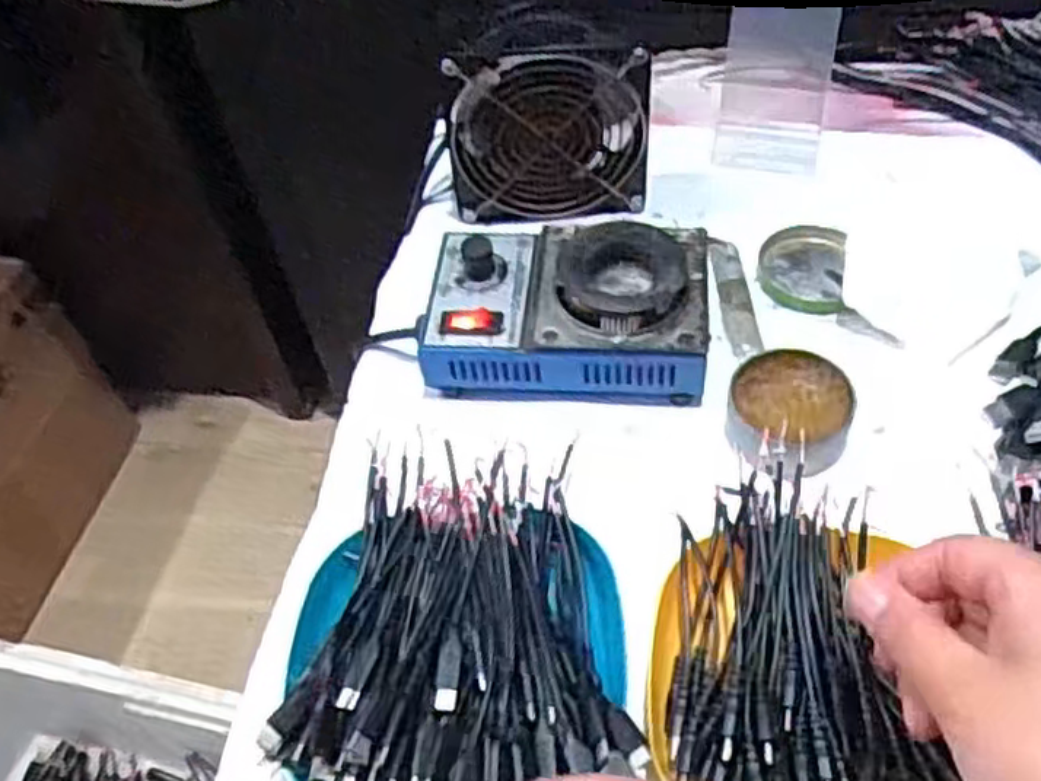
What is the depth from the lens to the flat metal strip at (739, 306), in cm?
57.9
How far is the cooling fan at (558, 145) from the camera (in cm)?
59.1
